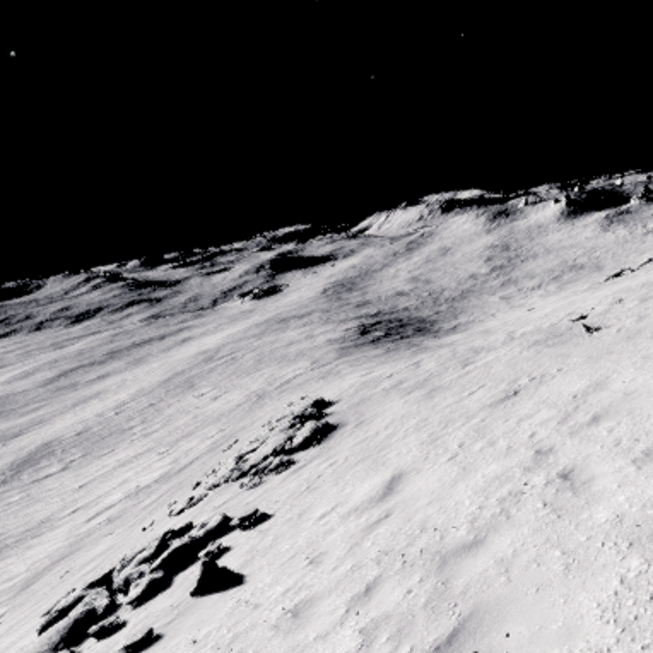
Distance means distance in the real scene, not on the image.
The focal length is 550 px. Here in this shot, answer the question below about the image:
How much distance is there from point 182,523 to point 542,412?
11.2 metres

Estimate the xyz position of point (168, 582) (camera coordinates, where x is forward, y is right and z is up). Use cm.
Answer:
(1153, -322, -536)

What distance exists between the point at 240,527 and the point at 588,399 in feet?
27.5

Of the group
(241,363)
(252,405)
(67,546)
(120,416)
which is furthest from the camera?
(241,363)

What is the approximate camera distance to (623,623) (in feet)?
14.1

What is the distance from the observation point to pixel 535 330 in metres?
24.5

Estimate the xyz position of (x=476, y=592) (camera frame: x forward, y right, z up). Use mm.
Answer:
(5742, 1654, -2932)

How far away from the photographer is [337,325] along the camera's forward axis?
6089 centimetres

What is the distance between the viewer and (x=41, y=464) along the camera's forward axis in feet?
131

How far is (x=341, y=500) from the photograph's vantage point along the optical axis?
37.2ft

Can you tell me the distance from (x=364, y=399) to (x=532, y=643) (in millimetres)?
16894

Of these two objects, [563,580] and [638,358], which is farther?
[638,358]

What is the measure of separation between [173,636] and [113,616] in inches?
109

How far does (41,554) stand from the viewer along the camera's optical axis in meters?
24.0

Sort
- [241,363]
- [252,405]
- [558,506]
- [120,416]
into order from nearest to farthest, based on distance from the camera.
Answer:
[558,506] < [252,405] < [120,416] < [241,363]

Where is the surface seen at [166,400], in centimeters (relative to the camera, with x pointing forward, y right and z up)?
(4551, -1266, -621)

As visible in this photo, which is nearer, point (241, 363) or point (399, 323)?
point (241, 363)

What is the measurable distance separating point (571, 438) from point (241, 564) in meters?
6.55

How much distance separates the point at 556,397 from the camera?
38.3 ft

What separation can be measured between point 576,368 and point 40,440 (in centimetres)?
4704

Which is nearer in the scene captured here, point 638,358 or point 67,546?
point 638,358

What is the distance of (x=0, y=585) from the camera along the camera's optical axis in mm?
22472

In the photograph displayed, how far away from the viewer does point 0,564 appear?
80.5 ft
